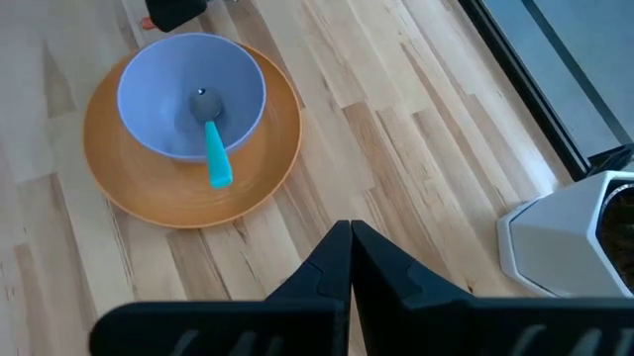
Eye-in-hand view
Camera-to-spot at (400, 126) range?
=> 453 millimeters.
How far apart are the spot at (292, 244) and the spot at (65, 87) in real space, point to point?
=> 350 millimeters.
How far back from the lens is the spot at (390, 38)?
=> 494 millimeters.
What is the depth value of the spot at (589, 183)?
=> 332 millimeters.
